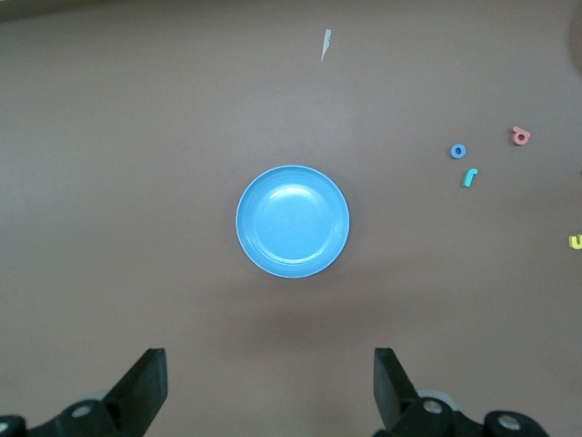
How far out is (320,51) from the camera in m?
0.606

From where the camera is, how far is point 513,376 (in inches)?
25.52

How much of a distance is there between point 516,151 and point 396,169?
8.29 inches

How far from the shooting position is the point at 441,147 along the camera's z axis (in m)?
0.614

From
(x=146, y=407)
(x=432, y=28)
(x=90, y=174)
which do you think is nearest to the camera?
(x=146, y=407)

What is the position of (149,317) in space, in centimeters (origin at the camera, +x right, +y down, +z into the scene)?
(-27.2, 17.9, 66.2)

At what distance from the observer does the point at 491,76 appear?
23.62 inches

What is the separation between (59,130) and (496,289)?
843 millimetres

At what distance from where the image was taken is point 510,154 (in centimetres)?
61.1

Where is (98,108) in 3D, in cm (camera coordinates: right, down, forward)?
(-35.1, -20.4, 62.8)

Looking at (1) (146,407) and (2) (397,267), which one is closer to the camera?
(1) (146,407)

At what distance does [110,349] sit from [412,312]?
575mm

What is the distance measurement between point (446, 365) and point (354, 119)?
1.576 ft

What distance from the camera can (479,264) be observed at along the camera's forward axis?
0.631 meters

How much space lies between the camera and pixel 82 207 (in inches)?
25.45

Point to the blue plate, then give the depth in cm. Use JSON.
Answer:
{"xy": [292, 222], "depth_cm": 63.0}

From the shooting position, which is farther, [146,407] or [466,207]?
[466,207]

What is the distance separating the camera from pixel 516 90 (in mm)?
601
